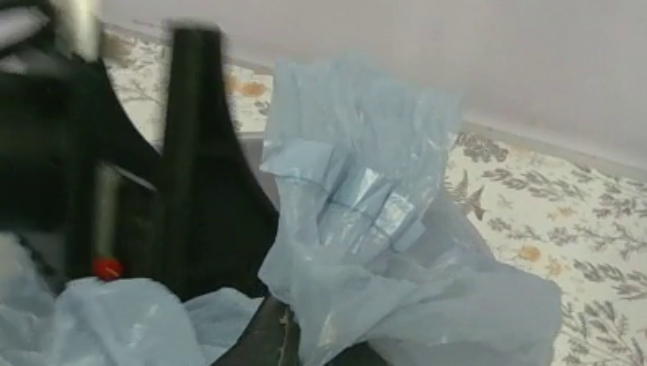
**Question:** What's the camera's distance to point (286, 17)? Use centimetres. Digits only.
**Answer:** 82.4

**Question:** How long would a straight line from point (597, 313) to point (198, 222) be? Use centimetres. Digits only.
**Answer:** 51.2

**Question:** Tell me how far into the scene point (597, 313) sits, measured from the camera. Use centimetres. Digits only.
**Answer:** 63.1

